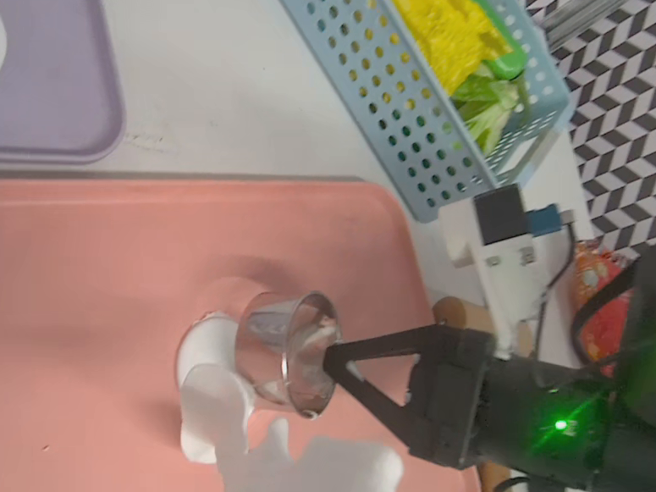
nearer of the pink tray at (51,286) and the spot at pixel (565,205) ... the pink tray at (51,286)
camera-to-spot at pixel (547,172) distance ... 0.78m
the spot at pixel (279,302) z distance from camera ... 0.36m
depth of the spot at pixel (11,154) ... 0.30m
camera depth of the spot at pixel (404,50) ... 0.47m
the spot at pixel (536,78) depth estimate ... 0.62m
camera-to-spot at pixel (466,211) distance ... 0.35m
